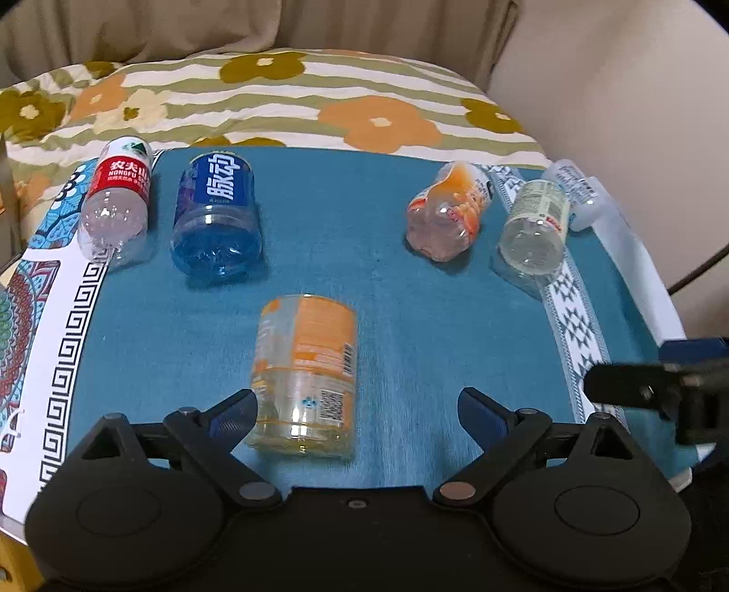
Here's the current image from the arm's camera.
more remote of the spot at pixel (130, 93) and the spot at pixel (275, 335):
The spot at pixel (130, 93).
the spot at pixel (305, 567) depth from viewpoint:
4 cm.
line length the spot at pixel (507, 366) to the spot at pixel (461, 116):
84 cm.
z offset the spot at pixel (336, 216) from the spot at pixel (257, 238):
7 cm.
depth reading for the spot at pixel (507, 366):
24 cm.
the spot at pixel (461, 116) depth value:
81 cm.
